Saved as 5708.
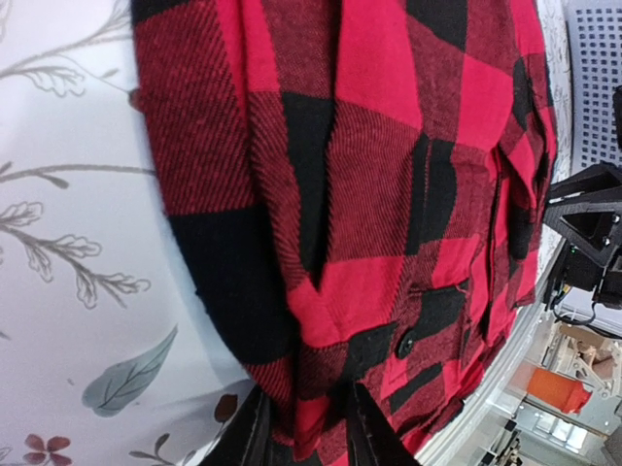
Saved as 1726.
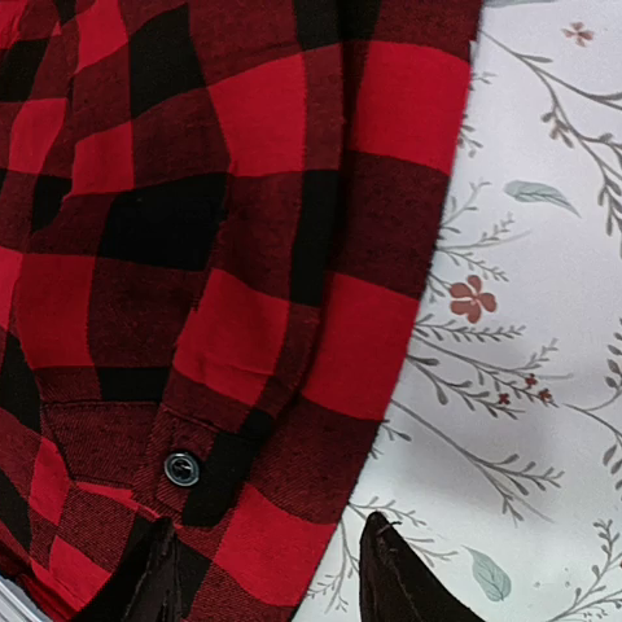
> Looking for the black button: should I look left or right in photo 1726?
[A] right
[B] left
B
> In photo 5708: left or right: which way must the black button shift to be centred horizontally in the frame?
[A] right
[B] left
B
